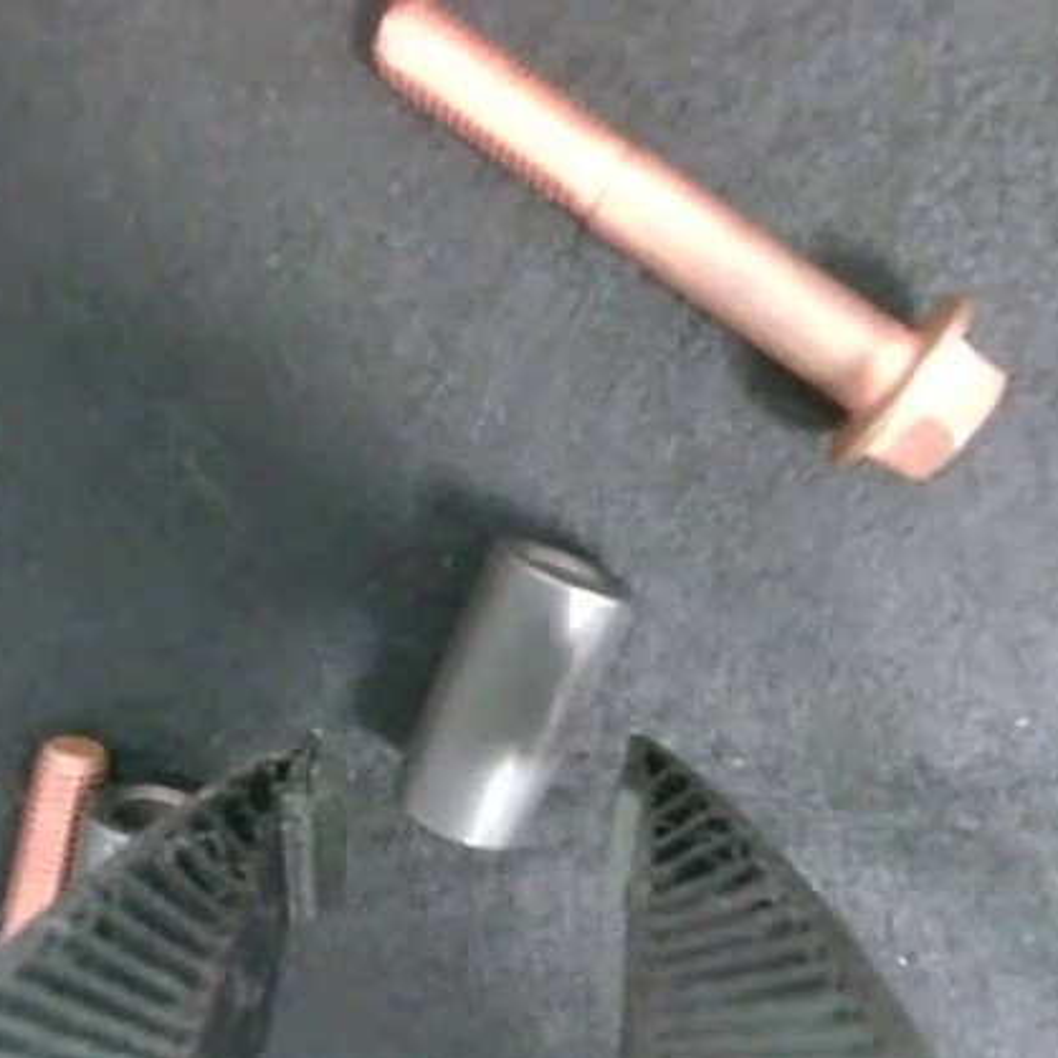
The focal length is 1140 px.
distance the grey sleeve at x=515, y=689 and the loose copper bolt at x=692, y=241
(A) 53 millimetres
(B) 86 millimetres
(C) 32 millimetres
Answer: A
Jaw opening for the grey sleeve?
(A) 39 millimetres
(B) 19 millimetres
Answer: B
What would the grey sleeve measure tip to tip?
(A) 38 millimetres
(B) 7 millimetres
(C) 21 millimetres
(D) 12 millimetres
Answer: A
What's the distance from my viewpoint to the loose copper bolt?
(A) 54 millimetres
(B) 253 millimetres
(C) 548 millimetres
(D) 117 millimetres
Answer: D
